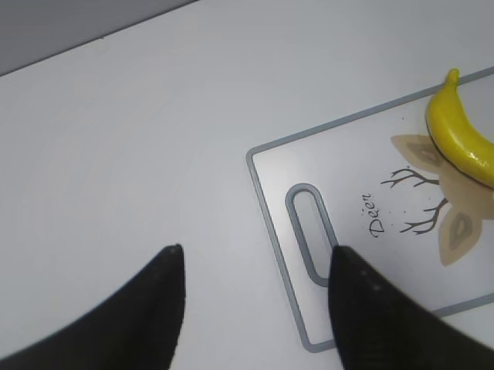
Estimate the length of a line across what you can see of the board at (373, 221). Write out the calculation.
Actual size: about 22.3 cm
Opposite edges: (274, 251), (486, 187)
Size in pixels = sqrt((486 - 274)^2 + (251 - 187)^2) = 221 px
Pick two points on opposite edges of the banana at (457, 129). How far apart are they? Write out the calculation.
Actual size: about 10.1 cm
Opposite edges: (439, 91), (483, 183)
Size in pixels = sqrt((483 - 439)^2 + (183 - 91)^2) = 102 px
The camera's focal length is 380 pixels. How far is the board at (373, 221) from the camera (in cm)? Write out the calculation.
Depth = focal length * actual size / size in pixels = 380 * 22.3 / 221 = 38.3 cm
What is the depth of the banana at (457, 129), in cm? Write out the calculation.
Depth = focal length * actual size / size in pixels = 380 * 10.1 / 102 = 37.6 cm
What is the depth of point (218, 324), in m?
0.402
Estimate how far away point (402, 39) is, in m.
0.428
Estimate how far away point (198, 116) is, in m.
0.444
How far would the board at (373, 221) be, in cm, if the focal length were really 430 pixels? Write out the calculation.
Depth = focal length * actual size / size in pixels = 430 * 22.3 / 221 = 43.4 cm
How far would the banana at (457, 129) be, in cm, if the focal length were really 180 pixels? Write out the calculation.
Depth = focal length * actual size / size in pixels = 180 * 10.1 / 102 = 17.8 cm
